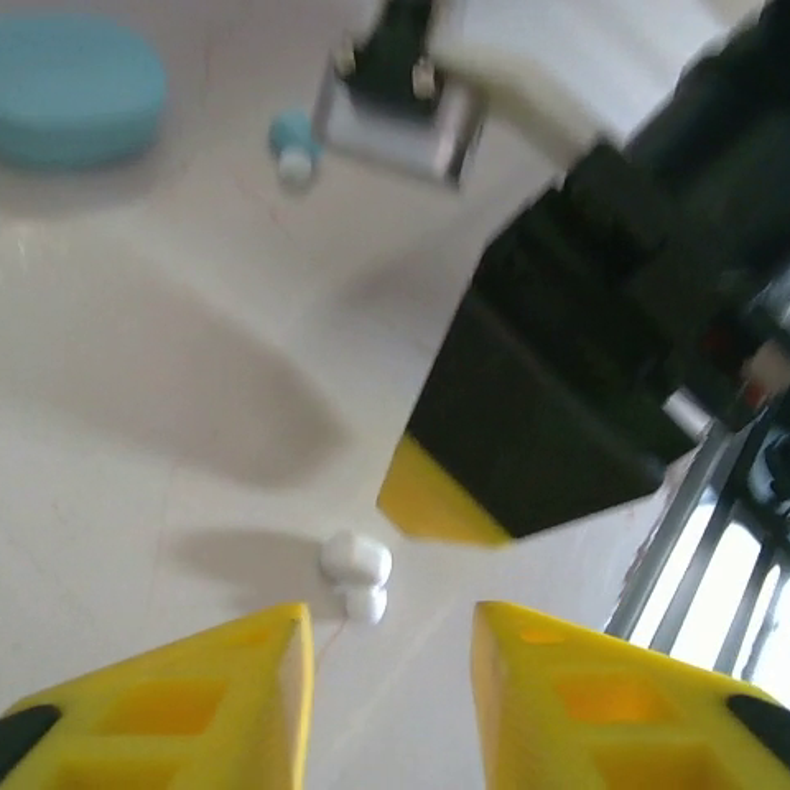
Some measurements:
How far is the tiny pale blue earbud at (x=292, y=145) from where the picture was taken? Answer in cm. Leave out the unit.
24.0
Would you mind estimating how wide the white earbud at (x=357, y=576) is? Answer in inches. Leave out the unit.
0.8
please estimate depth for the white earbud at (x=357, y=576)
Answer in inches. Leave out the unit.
7.8
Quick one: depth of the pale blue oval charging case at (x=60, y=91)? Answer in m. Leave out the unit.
0.186
